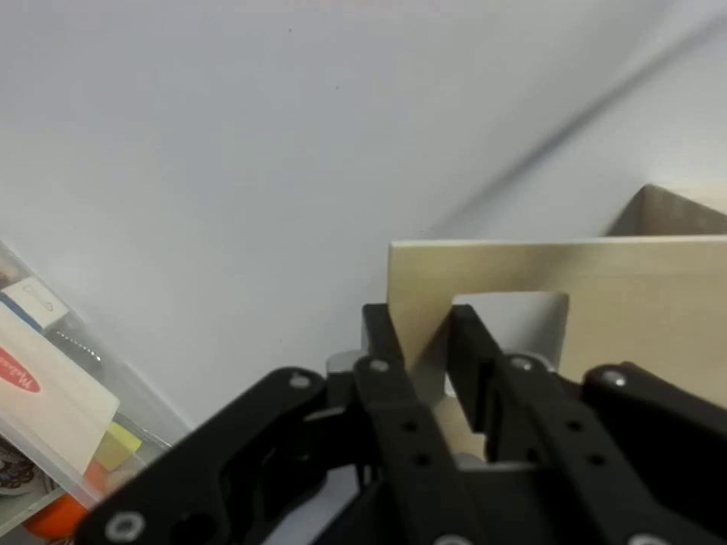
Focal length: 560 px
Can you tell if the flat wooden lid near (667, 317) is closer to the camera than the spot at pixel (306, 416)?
No
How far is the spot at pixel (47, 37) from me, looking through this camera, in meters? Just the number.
0.265
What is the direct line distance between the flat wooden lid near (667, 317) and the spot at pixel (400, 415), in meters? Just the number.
0.104
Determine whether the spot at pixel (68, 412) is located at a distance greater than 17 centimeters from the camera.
Yes
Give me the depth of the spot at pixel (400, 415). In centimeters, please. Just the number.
10.2
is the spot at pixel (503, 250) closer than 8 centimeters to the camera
No
